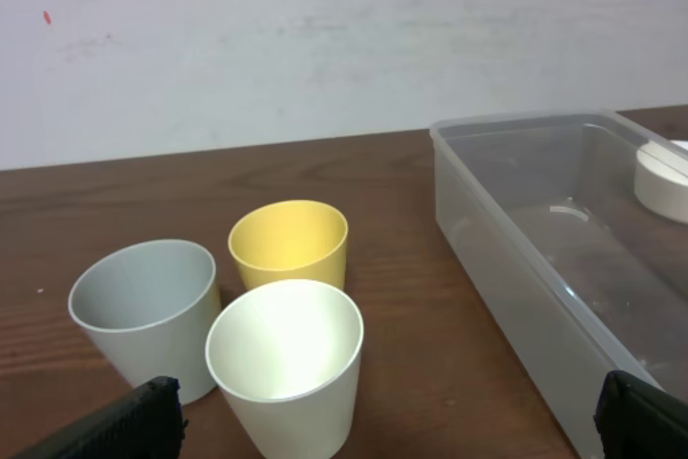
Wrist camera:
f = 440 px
Which side of the image centre is crowded by the container at pixel (621, 289), left or right?
(A) right
(B) left
A
If only the left half of the picture were kept, would the part of the container at pixel (621, 289) be cropped out?
(A) no
(B) yes
B
